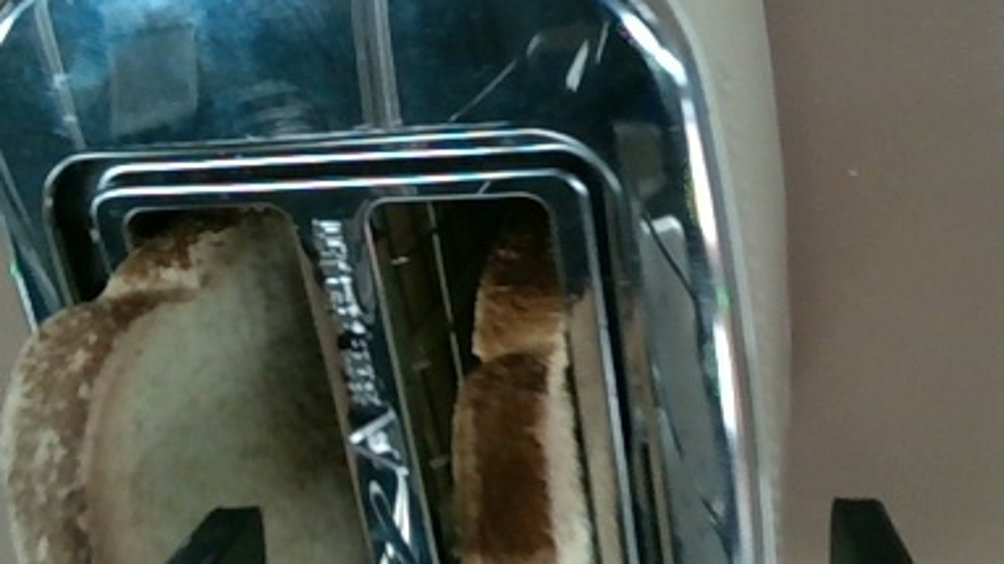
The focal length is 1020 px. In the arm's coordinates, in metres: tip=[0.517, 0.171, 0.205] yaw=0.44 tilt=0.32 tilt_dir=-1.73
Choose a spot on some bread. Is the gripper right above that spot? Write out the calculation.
Bread: at (522, 507)
Spot straight below the gripper: (587, 427)
Error right in the image: about -0.008 m
Error up in the image: about -0.006 m
Image right, in the arm's axes = (cos(yaw), sin(yaw)) = (cos(0.44), sin(0.44)) = (0.905, 0.426)
Image up, in the arm's axes = (-sin(yaw), cos(yaw)) = (-0.426, 0.905)
Move = error right * image right + error up * image up = -0.008 * (0.905, 0.426) + (-0.006) * (-0.426, 0.905) = (-0.005, -0.009) m
New position = tip + move = (0.517, 0.171) + (-0.005, -0.009) = (0.512, 0.162) m
Length of the move = sqrt((-0.005)^2 + (-0.009)^2) = 0.010 m
Lined up (within 0.02 m)? 0.010 < 0.02, so yes
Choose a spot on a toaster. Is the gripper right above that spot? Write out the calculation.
Toaster: at (378, 48)
Spot straight below the gripper: (587, 427)
Error right in the image: about -0.038 m
Error up in the image: about 0.070 m
Image right, in the arm's axes = (cos(yaw), sin(yaw)) = (cos(0.44), sin(0.44)) = (0.905, 0.426)
Image up, in the arm's axes = (-sin(yaw), cos(yaw)) = (-0.426, 0.905)
Move = error right * image right + error up * image up = -0.038 * (0.905, 0.426) + 0.070 * (-0.426, 0.905) = (-0.064, 0.047) m
New position = tip + move = (0.517, 0.171) + (-0.064, 0.047) = (0.453, 0.218) m
Length of the move = sqrt((-0.064)^2 + 0.047^2) = 0.079 m
Lined up (within 0.02 m)? 0.079 >= 0.02, so no
